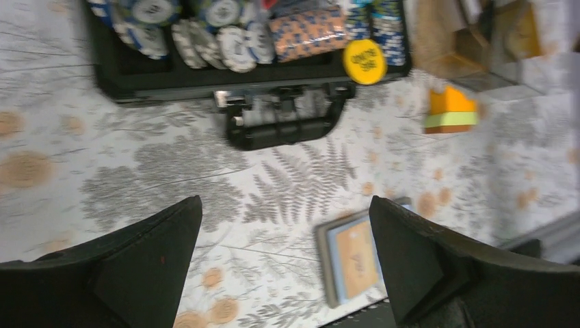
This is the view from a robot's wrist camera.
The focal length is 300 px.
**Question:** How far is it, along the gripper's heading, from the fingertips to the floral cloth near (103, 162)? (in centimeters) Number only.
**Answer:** 8.9

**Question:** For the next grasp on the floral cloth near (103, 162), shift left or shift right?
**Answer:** left

